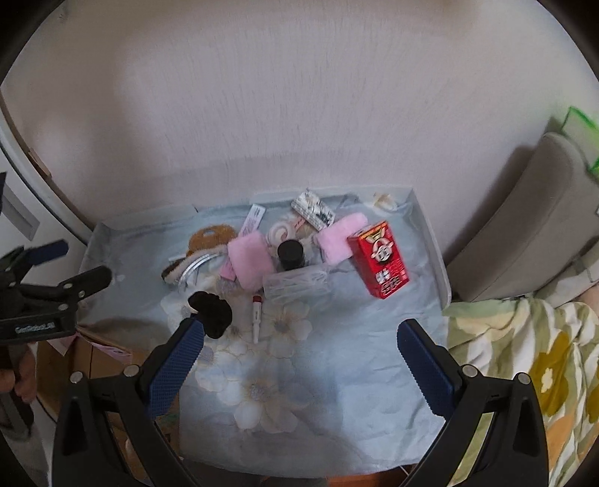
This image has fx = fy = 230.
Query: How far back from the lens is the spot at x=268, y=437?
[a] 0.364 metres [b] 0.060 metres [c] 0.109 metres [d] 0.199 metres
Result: d
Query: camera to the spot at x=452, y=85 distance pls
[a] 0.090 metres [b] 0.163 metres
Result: b
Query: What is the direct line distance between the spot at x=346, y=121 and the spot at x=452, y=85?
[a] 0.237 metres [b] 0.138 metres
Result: b
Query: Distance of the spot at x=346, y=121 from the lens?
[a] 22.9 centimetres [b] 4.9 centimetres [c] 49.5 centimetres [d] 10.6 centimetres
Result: a
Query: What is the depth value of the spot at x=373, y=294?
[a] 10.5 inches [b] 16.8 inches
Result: a
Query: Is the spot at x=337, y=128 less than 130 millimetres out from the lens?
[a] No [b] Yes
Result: a
